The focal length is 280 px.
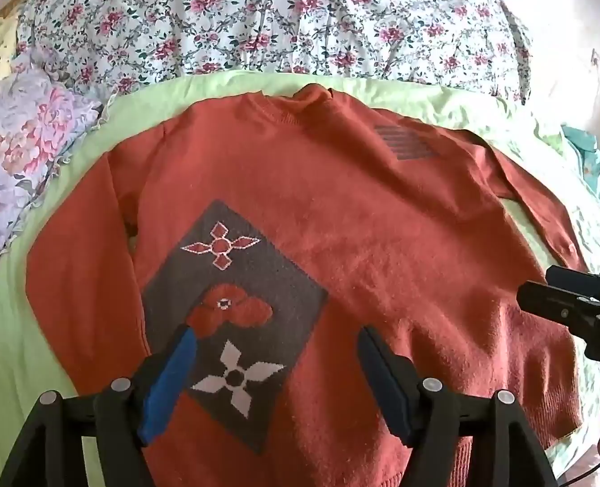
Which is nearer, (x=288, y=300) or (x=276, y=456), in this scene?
(x=276, y=456)

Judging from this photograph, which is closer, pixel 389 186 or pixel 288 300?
pixel 288 300

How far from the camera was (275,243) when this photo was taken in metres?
0.276

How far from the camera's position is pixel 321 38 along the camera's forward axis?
1.413ft

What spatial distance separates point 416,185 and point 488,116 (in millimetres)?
413

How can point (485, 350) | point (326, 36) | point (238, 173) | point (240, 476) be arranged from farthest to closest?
point (326, 36) → point (238, 173) → point (485, 350) → point (240, 476)

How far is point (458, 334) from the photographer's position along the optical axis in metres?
0.208

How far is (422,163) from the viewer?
0.371 m

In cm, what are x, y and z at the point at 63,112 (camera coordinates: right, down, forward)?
(-40.6, -24.0, 31.2)

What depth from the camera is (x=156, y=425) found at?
60 millimetres

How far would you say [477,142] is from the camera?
422 millimetres

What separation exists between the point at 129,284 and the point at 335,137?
0.330 metres

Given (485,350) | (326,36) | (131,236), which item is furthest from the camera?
(326,36)

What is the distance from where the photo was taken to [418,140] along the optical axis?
411 millimetres

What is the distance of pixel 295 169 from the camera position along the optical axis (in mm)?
344

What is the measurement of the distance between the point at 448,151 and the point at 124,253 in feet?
1.534

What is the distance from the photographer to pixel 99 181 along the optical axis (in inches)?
11.88

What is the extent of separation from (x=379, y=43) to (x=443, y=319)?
0.524 m

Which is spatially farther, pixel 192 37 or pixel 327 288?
pixel 192 37

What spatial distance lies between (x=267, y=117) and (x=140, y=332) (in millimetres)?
355

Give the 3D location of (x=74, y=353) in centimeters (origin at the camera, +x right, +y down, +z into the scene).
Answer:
(-20.5, 9.9, 17.7)

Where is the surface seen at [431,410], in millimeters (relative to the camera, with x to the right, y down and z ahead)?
(37, 45, 60)

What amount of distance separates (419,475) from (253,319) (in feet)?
0.620
